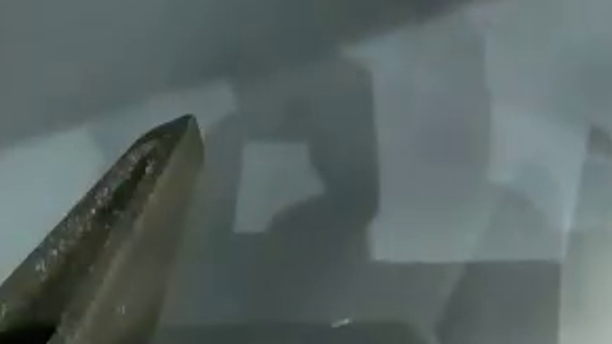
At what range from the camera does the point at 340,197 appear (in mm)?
156

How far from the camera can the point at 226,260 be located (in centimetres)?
15.4

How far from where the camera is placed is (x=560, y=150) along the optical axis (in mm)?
157

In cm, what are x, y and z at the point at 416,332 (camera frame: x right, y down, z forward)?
(2.4, 3.5, 14.7)

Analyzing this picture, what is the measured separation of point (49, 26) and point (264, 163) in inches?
2.38

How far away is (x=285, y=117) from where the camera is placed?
6.38 inches

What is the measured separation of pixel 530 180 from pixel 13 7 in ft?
0.418

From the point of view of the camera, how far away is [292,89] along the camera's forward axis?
0.539 feet

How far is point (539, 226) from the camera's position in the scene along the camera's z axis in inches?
5.99

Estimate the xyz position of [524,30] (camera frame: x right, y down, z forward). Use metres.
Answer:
(0.055, -0.035, 0.167)

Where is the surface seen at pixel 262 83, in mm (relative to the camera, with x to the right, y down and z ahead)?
(-9, -21, 165)

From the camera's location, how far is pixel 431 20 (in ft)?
0.551

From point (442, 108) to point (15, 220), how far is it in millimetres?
97

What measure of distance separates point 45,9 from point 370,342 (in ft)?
0.355

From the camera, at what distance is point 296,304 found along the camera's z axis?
0.150 meters

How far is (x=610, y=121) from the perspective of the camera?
159 millimetres

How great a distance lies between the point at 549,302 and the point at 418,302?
29 millimetres
